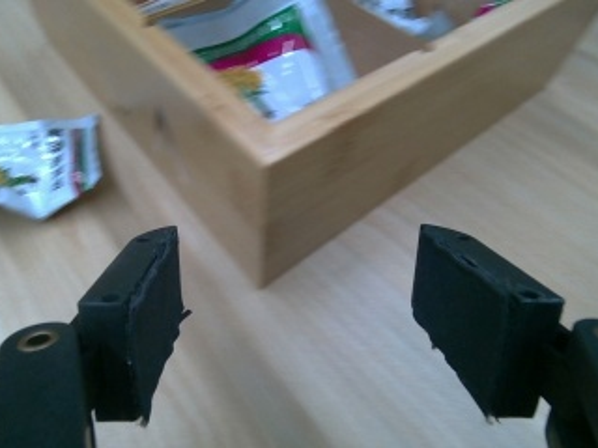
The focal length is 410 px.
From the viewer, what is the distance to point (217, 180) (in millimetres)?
140

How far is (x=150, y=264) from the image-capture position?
7.7cm

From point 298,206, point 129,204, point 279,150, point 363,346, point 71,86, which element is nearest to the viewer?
point 279,150

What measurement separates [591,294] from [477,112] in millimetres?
94

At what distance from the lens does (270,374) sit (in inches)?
5.85

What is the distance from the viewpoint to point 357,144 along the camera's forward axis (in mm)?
137

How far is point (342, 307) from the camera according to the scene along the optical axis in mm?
167

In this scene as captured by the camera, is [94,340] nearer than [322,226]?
Yes

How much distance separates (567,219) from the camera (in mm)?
206

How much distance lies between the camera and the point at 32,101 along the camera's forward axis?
0.22 meters

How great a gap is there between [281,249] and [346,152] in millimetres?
43

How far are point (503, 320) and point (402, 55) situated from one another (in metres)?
0.11

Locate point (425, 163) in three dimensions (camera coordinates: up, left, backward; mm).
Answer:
(29, -61, -203)

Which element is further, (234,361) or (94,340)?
(234,361)

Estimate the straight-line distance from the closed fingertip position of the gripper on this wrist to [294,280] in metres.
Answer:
0.06

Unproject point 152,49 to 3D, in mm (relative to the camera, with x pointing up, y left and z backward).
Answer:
(59, 50, -133)

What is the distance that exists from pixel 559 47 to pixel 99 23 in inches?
8.91

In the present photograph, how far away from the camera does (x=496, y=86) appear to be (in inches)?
7.75

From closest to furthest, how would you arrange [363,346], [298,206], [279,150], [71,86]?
[279,150] → [298,206] → [363,346] → [71,86]

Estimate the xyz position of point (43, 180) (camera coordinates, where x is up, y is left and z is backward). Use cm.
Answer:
(2.1, 11.9, -17.9)

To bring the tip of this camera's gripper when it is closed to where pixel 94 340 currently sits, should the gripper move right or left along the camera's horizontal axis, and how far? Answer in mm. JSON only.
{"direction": "left", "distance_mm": 32}

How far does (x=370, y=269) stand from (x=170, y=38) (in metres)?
0.12

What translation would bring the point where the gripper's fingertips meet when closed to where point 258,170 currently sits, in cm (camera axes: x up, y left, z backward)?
(2.1, 1.0, 0.2)

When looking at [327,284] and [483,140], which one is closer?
[327,284]

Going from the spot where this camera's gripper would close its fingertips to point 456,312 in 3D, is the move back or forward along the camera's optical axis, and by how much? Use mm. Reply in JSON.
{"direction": "back", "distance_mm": 30}

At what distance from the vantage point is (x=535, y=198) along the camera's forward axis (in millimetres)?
211

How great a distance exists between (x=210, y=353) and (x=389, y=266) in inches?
3.31
